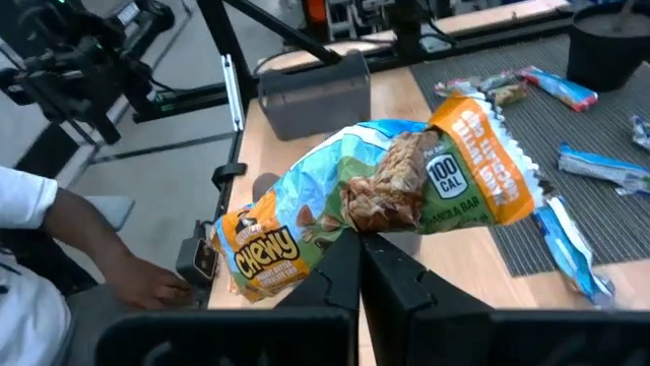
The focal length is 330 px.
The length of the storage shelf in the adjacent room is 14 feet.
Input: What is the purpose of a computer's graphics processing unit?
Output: A graphics processing unit performs many calculations in parallel, chiefly to render images and video.
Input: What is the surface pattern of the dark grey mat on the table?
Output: The mat has a pattern of narrow parallel ribs or lines.
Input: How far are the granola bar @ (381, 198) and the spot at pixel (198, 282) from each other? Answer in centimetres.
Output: 41.7 cm
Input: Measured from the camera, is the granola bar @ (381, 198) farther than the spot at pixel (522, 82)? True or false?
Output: False
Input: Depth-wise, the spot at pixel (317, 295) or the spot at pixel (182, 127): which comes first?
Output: The spot at pixel (317, 295)
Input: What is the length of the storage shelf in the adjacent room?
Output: 14 feet.
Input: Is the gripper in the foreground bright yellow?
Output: No, it is black.
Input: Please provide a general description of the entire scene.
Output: A gripper holds a colorful Chewy granola bar wrapper above a light wooden table. Several other wrapped snacks lie on a dark grey mat to the right, and a grey bin stands behind the held item. At the left, a person in a white top is partly visible near black equipment.
